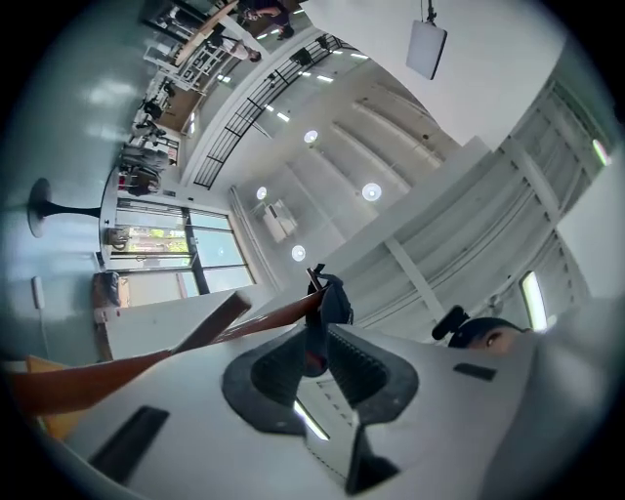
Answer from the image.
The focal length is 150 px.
Compared with the surface at (329, 267), the surface at (272, 162) is farther from the lens by 433 centimeters.
The distance from the camera to the surface at (281, 241) is 544 centimeters.
Seen from the camera, of the surface at (363, 269) and the surface at (250, 162) the further one is the surface at (250, 162).
The camera sees the surface at (401, 274) at a depth of 137 centimeters.
The image puts the surface at (377, 312) at a depth of 147 centimeters.
